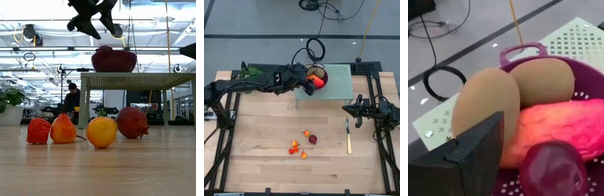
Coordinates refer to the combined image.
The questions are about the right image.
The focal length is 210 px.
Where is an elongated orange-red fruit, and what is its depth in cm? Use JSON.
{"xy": [571, 124], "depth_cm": 17.2}
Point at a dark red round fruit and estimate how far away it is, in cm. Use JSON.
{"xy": [551, 167], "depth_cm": 13.0}
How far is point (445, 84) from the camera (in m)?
1.530
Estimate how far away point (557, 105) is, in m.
0.182
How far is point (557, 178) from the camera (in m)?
0.127
